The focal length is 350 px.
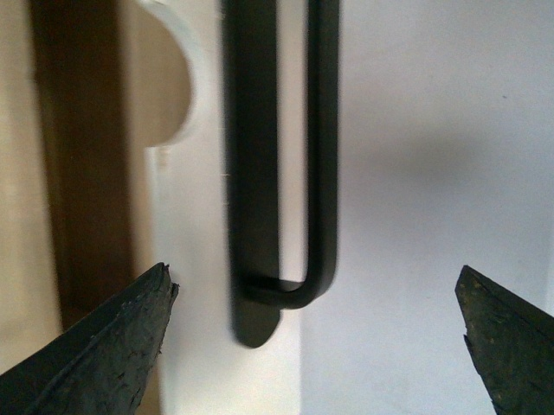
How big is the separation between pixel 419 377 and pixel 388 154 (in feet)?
0.60

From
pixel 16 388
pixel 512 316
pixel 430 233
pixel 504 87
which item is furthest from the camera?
pixel 430 233

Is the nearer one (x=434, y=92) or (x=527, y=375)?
(x=527, y=375)

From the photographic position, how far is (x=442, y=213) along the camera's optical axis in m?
0.25

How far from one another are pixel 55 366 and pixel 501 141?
0.26 metres

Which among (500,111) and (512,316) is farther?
(500,111)

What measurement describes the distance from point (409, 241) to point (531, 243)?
0.08 metres

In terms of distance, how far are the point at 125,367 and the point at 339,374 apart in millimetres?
290

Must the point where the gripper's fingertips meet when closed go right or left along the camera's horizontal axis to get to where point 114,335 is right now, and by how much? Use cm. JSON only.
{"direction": "left", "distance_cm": 4.4}

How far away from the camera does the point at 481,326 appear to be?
0.286ft

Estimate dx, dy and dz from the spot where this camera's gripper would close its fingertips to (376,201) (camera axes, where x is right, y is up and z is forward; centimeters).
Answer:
(7.0, 2.7, 17.6)

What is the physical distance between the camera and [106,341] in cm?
6.9

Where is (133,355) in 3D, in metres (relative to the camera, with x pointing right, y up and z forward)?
(-0.033, -0.033, 0.079)

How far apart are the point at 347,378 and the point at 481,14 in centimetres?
30.7

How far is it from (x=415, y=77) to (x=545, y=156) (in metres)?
0.10

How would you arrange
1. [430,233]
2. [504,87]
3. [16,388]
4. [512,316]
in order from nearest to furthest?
1. [16,388]
2. [512,316]
3. [504,87]
4. [430,233]

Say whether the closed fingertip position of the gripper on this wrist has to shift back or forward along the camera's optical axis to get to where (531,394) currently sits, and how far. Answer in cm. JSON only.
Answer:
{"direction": "back", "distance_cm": 2.9}

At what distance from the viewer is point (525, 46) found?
211 mm

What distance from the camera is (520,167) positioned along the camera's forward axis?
220 millimetres

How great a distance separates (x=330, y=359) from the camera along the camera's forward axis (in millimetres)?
328

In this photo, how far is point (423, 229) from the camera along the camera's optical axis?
0.26 metres

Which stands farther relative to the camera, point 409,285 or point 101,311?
point 409,285

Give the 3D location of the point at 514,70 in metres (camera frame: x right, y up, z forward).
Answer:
(0.150, 0.090, 0.216)

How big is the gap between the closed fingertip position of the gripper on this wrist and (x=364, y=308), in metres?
0.22

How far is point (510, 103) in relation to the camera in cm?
21.9

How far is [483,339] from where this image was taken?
87 millimetres

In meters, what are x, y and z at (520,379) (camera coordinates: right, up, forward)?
(0.054, -0.037, 0.076)
